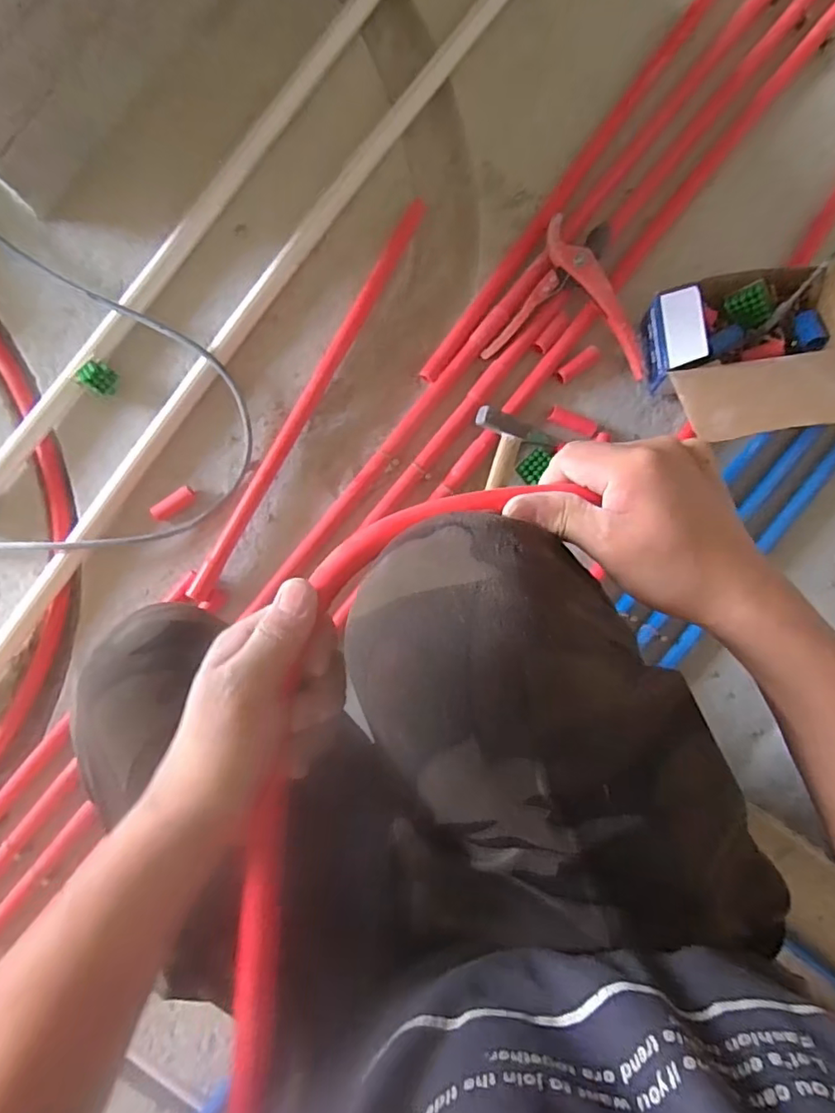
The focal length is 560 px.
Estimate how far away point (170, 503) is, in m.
0.66
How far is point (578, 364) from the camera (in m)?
0.68
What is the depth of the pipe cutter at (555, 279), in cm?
66.4
